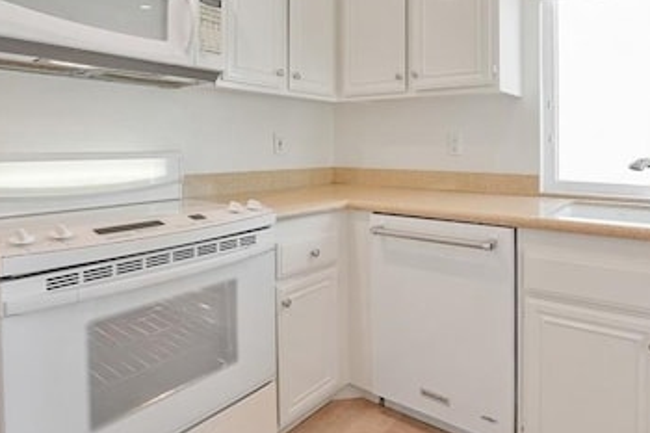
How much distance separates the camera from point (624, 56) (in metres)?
1.90

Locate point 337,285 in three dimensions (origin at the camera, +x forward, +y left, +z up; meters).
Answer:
(2.04, -0.07, -0.29)

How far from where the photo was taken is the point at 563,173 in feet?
6.86

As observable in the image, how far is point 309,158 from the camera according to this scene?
273 centimetres

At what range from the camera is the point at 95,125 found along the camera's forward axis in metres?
1.86

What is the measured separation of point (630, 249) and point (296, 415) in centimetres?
134

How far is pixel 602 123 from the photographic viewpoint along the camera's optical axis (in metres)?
1.97

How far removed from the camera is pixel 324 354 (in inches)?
78.8

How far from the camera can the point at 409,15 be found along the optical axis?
2.13 meters

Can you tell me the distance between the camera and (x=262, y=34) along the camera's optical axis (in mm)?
2062

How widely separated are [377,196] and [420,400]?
0.90 meters

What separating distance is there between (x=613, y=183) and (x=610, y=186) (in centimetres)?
3

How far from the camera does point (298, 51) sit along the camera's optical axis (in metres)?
2.22

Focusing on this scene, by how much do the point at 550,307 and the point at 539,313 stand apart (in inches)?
1.8

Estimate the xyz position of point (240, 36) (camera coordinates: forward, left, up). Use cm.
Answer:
(198, 33, 75)

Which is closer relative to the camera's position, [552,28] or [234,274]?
[234,274]

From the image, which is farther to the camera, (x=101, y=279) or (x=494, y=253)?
(x=494, y=253)

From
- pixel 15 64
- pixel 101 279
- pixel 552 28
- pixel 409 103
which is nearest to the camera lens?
pixel 101 279

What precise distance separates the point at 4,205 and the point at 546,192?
6.85 feet

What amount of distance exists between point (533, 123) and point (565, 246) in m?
0.87

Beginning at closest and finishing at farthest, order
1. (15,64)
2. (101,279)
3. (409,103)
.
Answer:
(101,279) < (15,64) < (409,103)

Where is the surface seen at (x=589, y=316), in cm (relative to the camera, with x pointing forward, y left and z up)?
(141, -84, -31)

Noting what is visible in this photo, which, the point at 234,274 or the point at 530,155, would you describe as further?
the point at 530,155
